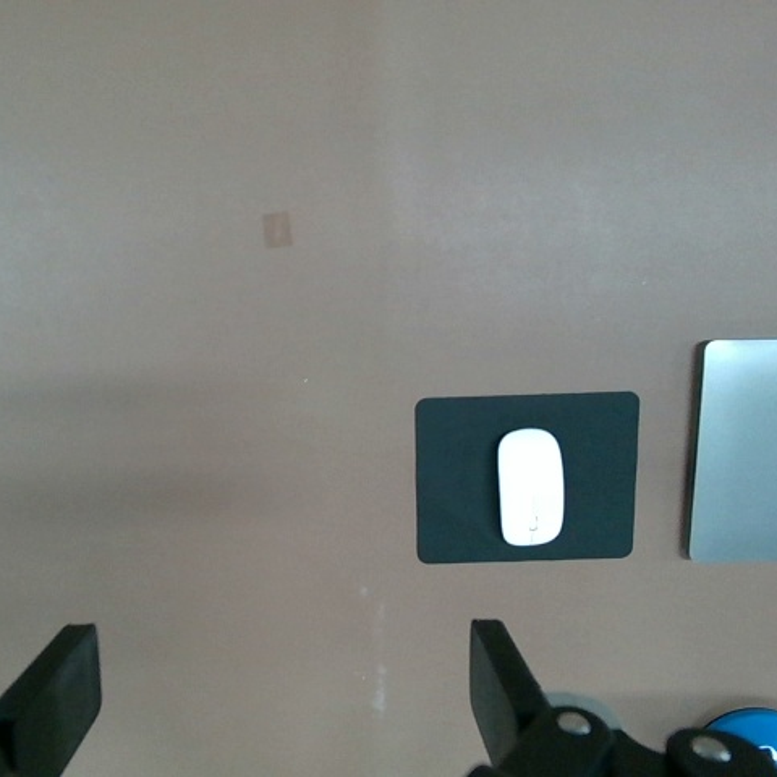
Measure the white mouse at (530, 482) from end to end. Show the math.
Physical size ≈ 10.8 cm
Edge pixels: (528, 428), (533, 544)
Size in pixels = sqrt((533 - 528)^2 + (544 - 428)^2) = 116 px
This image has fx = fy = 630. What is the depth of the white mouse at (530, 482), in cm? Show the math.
Depth = focal length * physical size / size in pixels = 630 * 10.8 / 116 = 58.7 cm
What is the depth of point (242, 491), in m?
0.60
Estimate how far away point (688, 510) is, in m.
0.59
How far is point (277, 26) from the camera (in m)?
0.53
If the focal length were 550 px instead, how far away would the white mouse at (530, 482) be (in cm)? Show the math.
Depth = focal length * physical size / size in pixels = 550 * 10.8 / 116 = 51.2 cm
